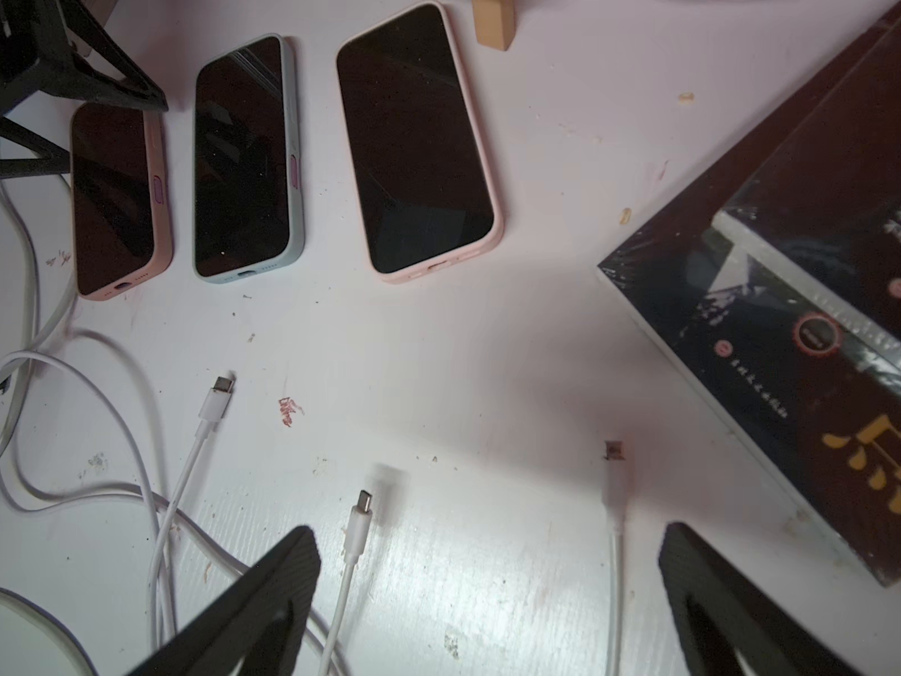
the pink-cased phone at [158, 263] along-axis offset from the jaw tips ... 6.7 in
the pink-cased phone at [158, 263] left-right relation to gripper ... Left
